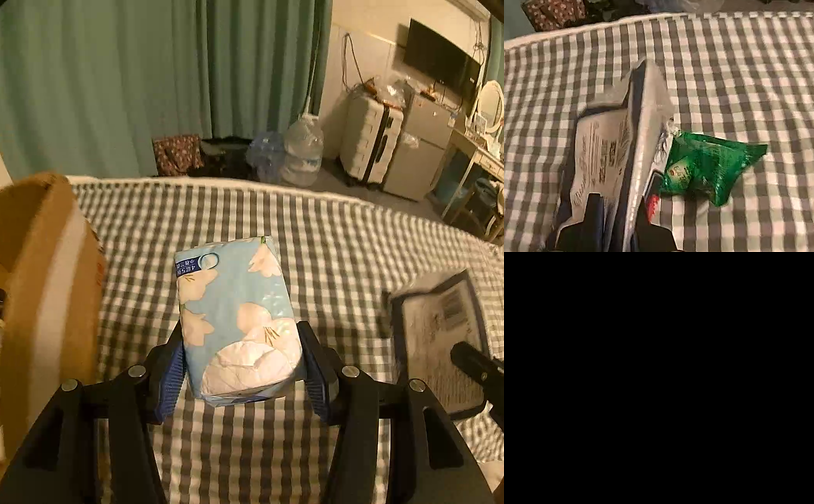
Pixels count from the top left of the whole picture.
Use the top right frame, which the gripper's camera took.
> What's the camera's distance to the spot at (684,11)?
135.5 cm
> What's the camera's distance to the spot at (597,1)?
148.8 cm
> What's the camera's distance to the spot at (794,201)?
18.8 cm
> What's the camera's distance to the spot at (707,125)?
23.9 cm
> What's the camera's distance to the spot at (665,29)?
31.1 cm
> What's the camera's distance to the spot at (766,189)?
19.8 cm
